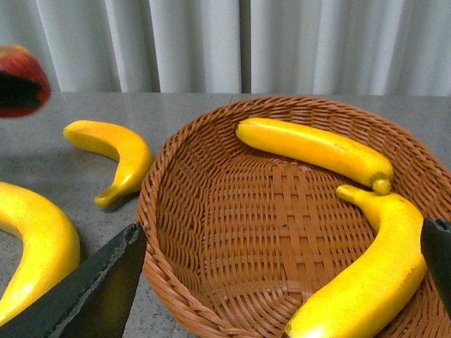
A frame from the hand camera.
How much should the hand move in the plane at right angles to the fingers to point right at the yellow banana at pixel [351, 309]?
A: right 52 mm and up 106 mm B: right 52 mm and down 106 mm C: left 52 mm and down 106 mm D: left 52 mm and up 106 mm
B
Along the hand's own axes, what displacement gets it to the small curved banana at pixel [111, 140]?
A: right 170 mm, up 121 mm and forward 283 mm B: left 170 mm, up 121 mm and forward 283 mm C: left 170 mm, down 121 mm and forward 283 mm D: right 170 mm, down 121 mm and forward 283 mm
C
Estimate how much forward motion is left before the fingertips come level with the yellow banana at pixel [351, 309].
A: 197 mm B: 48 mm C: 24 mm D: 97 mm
B
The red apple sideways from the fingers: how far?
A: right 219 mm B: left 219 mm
B
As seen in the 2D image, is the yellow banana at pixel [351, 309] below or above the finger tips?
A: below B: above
A
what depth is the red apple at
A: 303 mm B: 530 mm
A
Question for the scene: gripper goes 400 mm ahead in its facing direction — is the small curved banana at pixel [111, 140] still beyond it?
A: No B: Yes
A
